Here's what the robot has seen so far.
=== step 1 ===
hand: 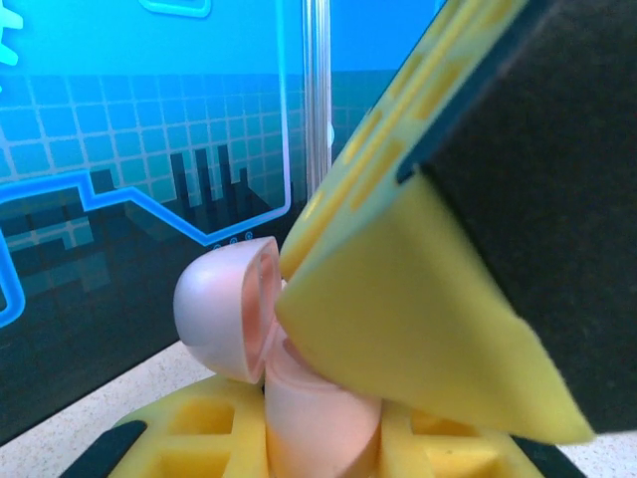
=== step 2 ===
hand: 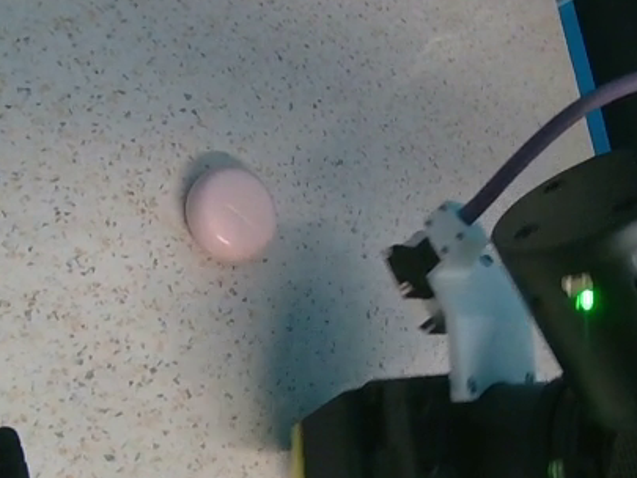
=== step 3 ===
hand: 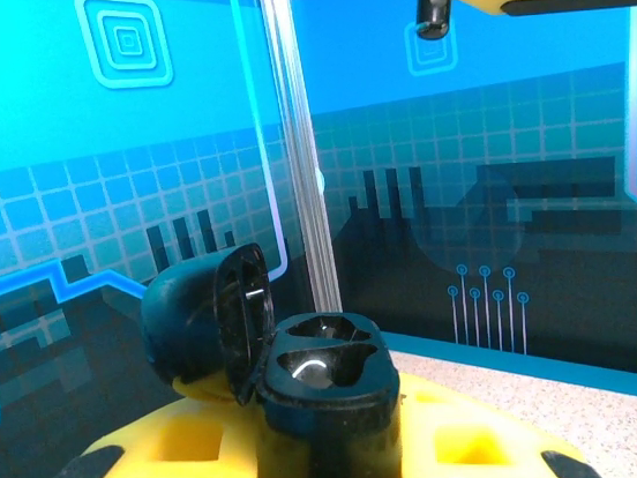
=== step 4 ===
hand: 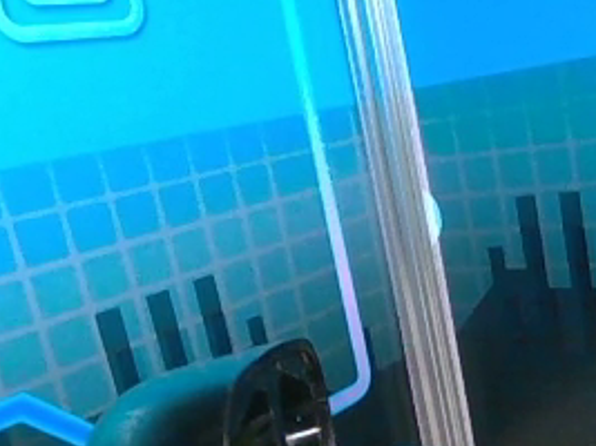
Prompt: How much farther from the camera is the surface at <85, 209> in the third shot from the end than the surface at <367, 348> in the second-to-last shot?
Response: 0.196 metres

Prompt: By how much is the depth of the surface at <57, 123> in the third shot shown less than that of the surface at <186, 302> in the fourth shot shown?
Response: 0.163 metres

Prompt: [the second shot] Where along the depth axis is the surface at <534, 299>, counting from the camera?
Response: approximately 0.160 metres

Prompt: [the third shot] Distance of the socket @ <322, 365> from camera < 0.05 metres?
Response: no

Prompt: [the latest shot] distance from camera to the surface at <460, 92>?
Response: approximately 0.773 metres

